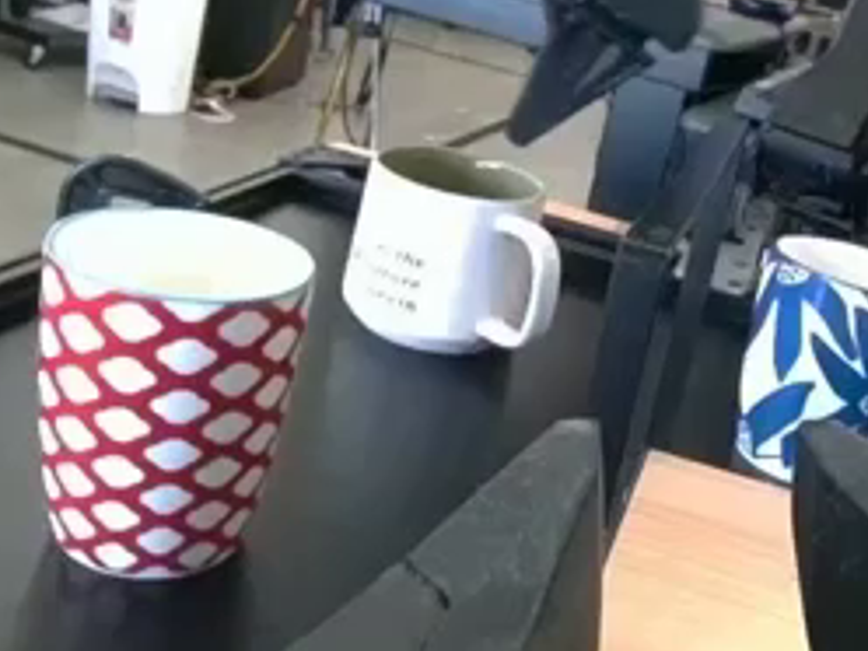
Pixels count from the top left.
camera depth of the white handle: 60.9 centimeters
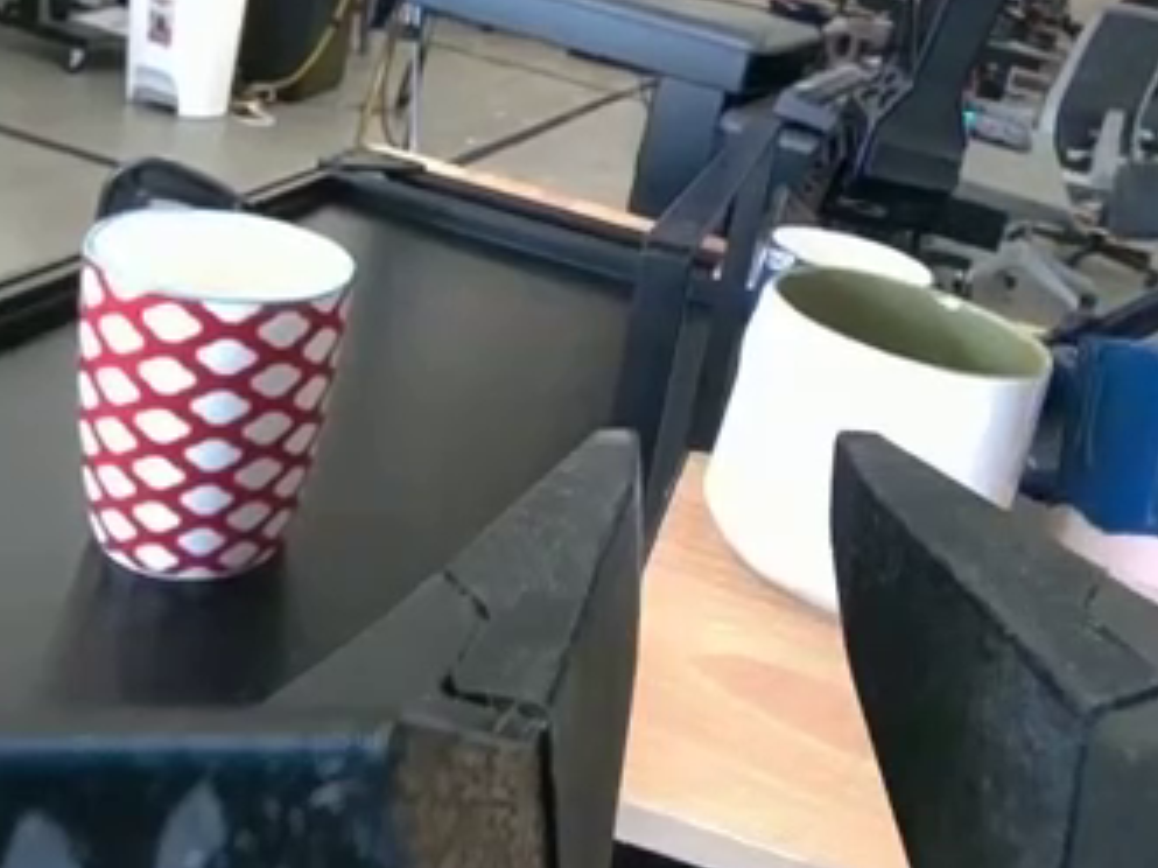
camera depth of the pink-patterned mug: 34.4 centimeters
